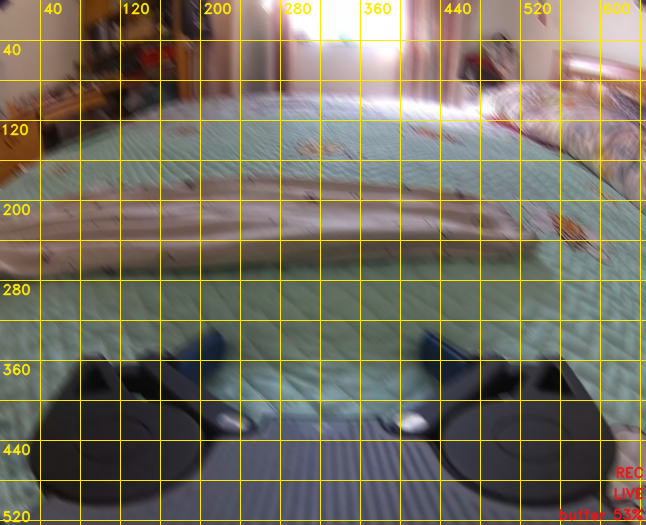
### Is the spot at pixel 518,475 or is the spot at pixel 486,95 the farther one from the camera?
That's the spot at pixel 486,95.

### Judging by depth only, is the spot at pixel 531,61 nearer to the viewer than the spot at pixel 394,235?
no

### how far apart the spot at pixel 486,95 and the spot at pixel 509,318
Approximately 1.517 m.

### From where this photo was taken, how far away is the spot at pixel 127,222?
Somewhere near 0.214 m.

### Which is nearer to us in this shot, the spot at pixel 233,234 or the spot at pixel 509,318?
I'd say the spot at pixel 509,318.

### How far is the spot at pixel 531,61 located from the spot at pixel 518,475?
About 2.410 m, straight-line.

